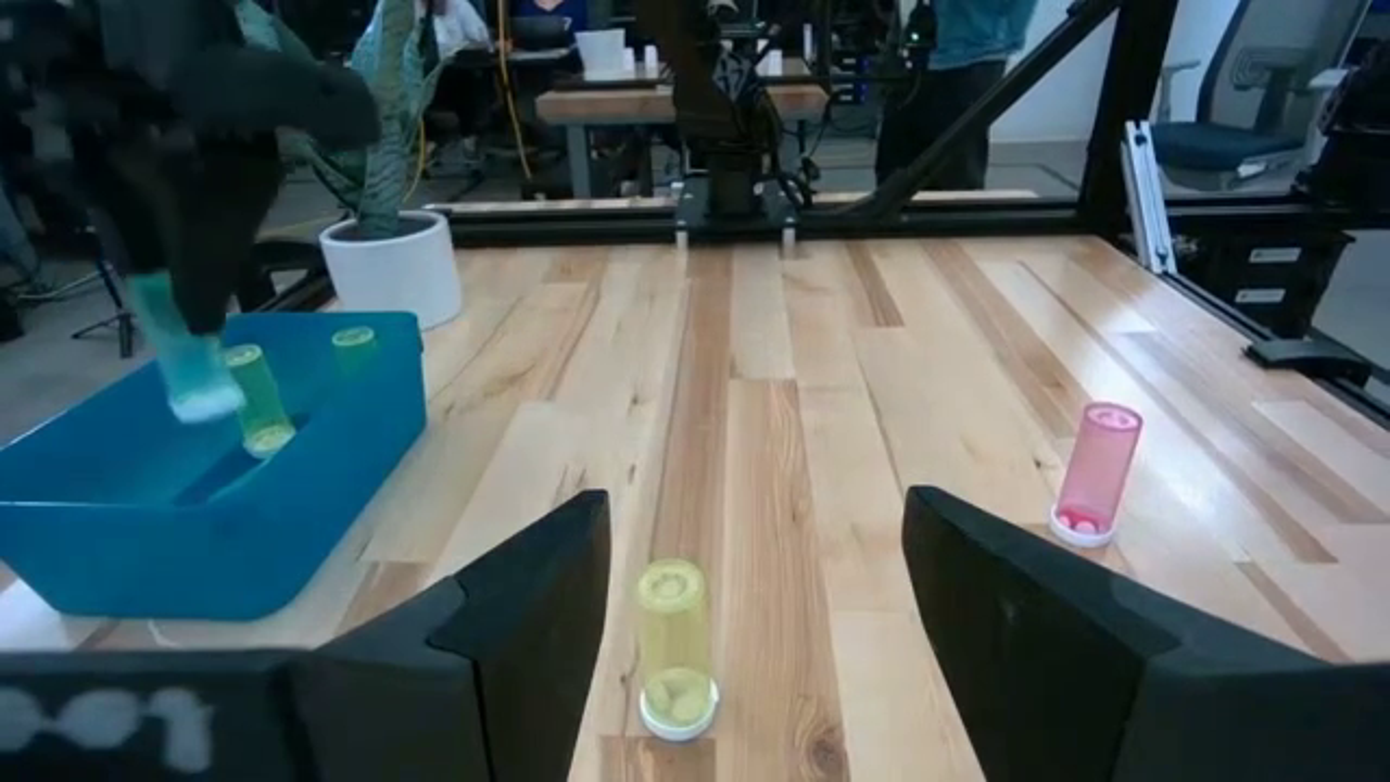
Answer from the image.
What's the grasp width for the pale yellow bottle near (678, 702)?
Side to side, the width of the pale yellow bottle near (678, 702) is about 0.9 inches.

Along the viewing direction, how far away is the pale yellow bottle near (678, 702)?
The distance from the camera to the pale yellow bottle near (678, 702) is 9.4 inches.

